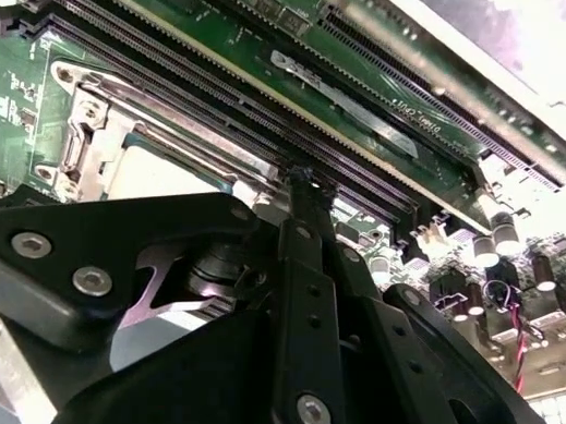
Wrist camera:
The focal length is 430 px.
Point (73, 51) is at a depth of 136 millimetres.
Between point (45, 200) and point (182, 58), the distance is 107 millimetres.
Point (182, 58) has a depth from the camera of 127 millimetres.
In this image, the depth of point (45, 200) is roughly 190 millimetres.
